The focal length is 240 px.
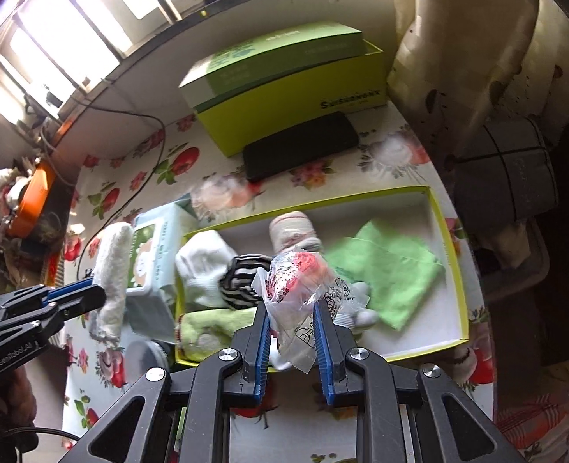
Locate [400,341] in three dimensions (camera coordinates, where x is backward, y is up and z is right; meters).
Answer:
(-0.182, -0.098, 0.105)

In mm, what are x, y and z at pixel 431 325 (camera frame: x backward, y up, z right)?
(-177, -84, 135)

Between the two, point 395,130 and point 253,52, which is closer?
point 253,52

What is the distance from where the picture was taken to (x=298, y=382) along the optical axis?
19.7cm

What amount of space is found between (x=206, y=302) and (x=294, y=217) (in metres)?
0.125

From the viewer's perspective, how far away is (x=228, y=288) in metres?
0.220

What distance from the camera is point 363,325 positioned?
173mm

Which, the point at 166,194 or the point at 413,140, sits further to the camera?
the point at 166,194

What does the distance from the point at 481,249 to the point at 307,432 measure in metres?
0.532

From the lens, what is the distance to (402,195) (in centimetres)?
21.7

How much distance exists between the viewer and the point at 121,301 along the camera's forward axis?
157 millimetres

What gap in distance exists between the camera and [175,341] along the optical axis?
0.740 feet

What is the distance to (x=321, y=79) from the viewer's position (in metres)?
0.273

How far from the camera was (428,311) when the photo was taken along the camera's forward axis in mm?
183

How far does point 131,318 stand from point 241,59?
0.349 metres

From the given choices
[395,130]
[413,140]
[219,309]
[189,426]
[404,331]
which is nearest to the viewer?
[189,426]

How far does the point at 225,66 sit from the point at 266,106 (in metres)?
0.084

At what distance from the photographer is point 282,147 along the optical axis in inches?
12.76

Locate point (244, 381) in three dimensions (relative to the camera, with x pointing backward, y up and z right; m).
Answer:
(-0.067, -0.049, -0.014)

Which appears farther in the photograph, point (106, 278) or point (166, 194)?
point (166, 194)

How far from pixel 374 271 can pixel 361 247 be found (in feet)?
0.086

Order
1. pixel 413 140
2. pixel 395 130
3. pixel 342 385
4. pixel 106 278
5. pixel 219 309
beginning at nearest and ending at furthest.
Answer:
pixel 342 385 < pixel 106 278 < pixel 219 309 < pixel 413 140 < pixel 395 130

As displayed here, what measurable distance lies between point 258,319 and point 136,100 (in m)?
0.550
